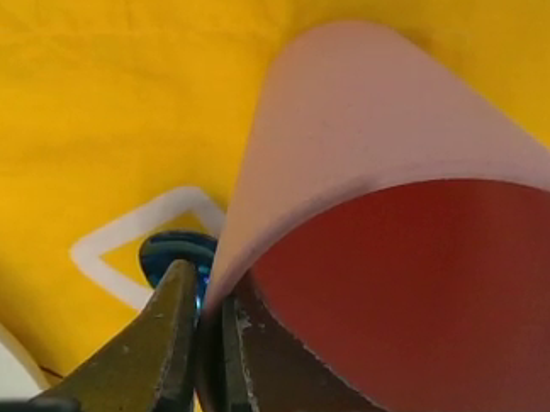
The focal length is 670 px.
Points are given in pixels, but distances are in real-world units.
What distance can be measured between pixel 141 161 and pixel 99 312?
0.07m

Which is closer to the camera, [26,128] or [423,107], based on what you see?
[423,107]

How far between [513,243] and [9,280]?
0.21 m

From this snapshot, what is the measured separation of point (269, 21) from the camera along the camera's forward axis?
231mm

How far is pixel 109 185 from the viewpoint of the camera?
0.856 ft

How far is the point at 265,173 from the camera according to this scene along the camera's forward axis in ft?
0.43

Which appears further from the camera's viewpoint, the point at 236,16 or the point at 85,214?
the point at 85,214

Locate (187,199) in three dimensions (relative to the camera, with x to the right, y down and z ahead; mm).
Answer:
(-34, -3, 259)

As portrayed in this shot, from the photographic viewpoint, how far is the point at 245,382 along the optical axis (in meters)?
0.08

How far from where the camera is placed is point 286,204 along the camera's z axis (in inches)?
4.23

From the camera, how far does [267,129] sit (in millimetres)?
160

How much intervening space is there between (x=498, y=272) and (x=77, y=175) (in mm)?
164

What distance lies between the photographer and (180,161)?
0.833 ft

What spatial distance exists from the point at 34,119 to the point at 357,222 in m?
0.13

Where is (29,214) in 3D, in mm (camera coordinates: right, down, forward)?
(-102, 4, 270)

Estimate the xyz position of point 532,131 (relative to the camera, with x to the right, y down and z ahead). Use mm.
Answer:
(89, -26, 236)

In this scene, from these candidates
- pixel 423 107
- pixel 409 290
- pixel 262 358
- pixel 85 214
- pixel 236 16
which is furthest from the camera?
pixel 85 214

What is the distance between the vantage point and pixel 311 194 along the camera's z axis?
0.345ft

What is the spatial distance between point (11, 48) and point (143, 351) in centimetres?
19.1

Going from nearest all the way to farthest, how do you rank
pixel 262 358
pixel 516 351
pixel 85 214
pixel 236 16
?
pixel 262 358 → pixel 516 351 → pixel 236 16 → pixel 85 214

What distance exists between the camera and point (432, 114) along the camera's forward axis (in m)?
0.13

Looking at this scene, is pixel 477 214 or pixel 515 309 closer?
pixel 515 309

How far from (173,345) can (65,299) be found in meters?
0.20
